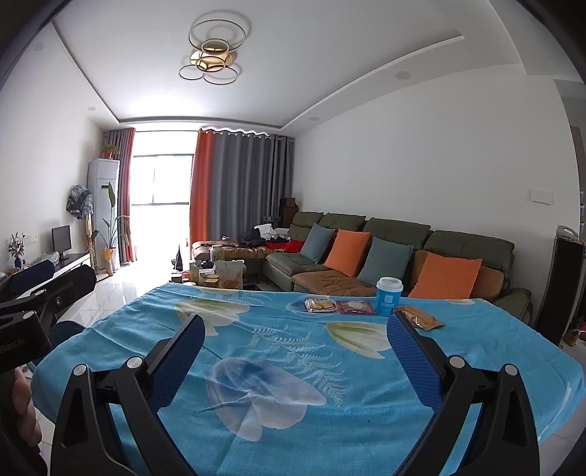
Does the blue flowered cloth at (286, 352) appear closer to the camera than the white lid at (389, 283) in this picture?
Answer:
yep
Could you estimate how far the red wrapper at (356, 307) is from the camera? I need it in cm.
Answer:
Looking through the camera, the red wrapper at (356, 307) is about 49.2cm away.
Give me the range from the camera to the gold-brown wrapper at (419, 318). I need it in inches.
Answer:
The camera sees the gold-brown wrapper at (419, 318) at a depth of 16.1in.
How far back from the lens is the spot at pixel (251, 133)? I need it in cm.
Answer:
The spot at pixel (251, 133) has a depth from the camera of 370.6cm.
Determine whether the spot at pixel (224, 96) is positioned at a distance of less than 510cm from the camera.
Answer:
yep
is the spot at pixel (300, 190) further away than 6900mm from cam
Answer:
nope
